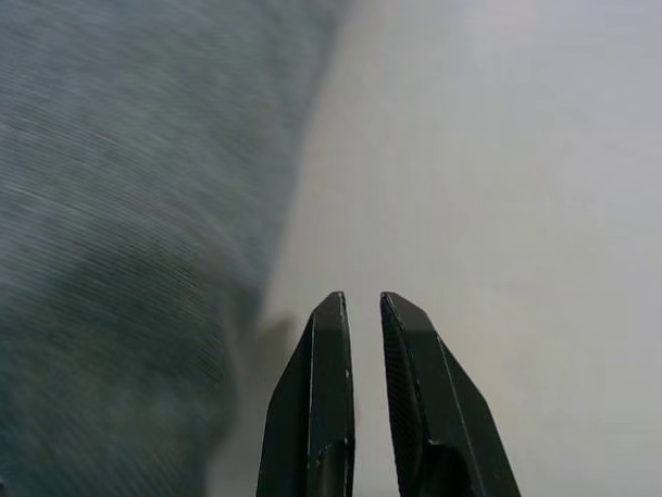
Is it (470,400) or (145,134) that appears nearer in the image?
(470,400)

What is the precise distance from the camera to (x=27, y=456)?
0.079 meters

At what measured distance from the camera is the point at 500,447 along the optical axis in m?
0.066

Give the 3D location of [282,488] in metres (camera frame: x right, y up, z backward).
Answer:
(-0.007, -0.034, -0.062)

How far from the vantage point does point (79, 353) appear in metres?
0.084

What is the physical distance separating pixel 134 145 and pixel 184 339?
0.143 ft

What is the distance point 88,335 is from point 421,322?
2.57 inches

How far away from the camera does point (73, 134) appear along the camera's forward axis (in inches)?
3.47

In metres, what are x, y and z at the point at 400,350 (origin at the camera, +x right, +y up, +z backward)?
(0.013, -0.019, -0.083)

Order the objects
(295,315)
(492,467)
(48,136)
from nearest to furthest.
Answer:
(492,467) → (48,136) → (295,315)

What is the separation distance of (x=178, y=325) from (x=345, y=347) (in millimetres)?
36

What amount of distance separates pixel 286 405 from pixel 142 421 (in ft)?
0.103

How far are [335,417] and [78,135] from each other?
0.246 ft

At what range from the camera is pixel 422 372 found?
7.6cm

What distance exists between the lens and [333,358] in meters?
0.079

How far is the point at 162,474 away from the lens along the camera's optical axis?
82 mm

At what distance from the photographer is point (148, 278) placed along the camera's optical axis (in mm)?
89

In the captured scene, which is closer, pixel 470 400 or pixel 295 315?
pixel 470 400

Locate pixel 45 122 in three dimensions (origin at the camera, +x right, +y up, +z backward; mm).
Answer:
(-58, 26, -87)

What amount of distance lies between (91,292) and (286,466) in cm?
5.1

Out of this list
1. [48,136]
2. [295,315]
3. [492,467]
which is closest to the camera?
[492,467]

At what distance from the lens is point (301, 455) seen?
0.065 metres

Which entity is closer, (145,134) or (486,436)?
(486,436)
